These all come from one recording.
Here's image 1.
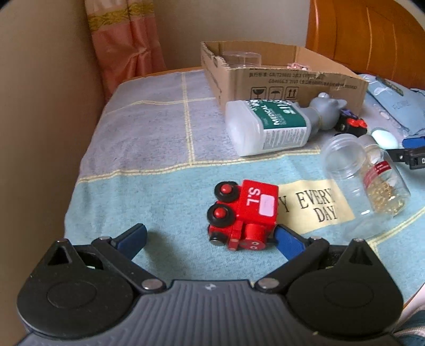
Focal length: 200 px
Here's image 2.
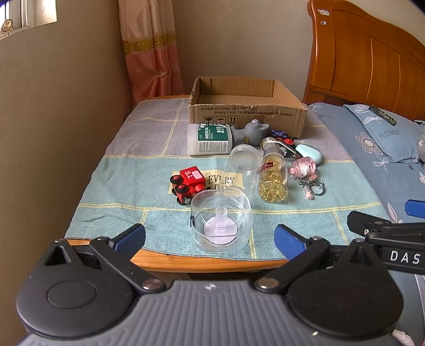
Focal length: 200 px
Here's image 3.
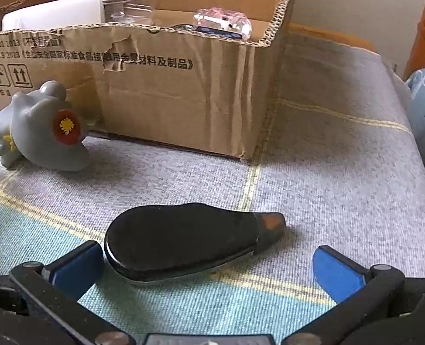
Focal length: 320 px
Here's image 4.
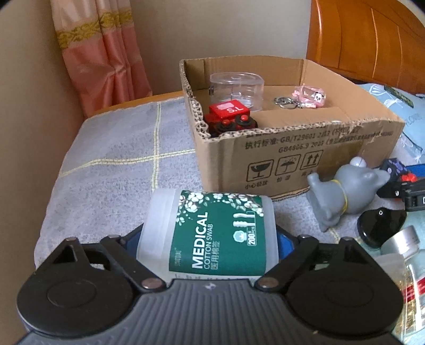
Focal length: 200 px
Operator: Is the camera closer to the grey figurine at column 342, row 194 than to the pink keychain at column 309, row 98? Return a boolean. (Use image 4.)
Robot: true
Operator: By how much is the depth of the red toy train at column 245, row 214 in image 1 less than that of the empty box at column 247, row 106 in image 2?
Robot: 24.3 centimeters
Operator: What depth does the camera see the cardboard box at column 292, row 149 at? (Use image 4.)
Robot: 13.2 centimeters
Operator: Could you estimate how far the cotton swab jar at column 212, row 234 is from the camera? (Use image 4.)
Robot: 10.6 centimeters
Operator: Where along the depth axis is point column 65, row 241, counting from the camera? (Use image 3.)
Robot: 15.7 centimeters
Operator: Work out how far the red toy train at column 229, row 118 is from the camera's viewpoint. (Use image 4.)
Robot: 19.4 centimeters
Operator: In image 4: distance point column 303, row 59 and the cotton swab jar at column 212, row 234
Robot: 38.7 centimeters
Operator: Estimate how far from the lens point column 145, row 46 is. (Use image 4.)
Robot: 67.1 centimeters
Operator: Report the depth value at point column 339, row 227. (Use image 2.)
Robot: 25.1 centimeters
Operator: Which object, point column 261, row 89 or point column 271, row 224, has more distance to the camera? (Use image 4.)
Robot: point column 261, row 89
